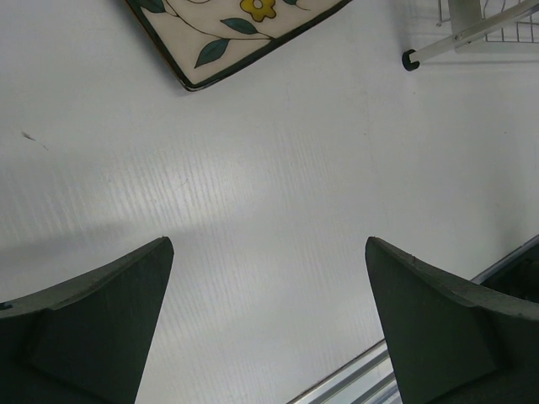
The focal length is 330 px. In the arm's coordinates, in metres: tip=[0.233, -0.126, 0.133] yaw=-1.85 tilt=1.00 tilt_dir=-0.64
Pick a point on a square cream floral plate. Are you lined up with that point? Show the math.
Square cream floral plate: at (208, 39)
Where the gripper would land, going straight down: (192, 231)
Error right in the picture ≈ 0.006 m
Error up in the picture ≈ 0.147 m
Picture right, in the arm's axes = (cos(yaw), sin(yaw)) = (cos(-1.85), sin(-1.85)) = (-0.276, -0.961)
Picture up, in the arm's axes = (-sin(yaw), cos(yaw)) = (0.961, -0.276)
Move = error right × picture right + error up × picture up = 0.006 × (-0.276, -0.961) + 0.147 × (0.961, -0.276) = (0.140, -0.046) m
Goal = tip + move = (0.233, -0.126) + (0.140, -0.046) = (0.373, -0.172) m
Length of the move = √(0.140² + (-0.046)²) = 0.147 m
Lined up (within 0.02 m)? 0.147 ≥ 0.02, so no
